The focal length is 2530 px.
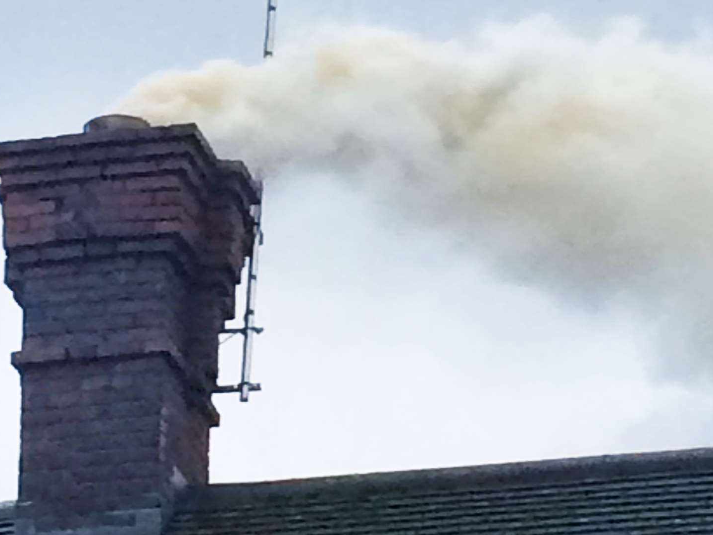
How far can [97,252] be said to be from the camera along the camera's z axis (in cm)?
1488

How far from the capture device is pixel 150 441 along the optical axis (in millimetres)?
14437

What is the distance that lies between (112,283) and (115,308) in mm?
165

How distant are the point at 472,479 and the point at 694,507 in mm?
1322

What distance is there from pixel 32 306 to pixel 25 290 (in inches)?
5.0

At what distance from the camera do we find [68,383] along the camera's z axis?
14695mm

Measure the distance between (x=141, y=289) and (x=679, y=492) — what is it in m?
3.36

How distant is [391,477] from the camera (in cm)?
1441

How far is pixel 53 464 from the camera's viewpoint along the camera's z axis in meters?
14.5

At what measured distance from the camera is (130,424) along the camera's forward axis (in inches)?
571

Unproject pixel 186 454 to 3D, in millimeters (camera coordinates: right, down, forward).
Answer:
(-1004, 1107, 14932)

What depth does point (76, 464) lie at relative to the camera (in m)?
14.5

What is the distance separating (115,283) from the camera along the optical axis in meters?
14.9

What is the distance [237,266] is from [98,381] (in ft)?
4.37

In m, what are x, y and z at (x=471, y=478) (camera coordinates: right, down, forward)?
(0.65, 1.19, 14.25)

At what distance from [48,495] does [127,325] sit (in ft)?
3.57

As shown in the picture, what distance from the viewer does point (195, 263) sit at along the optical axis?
15.3m

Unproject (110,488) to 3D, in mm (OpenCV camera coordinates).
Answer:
(-1398, 1254, 14371)
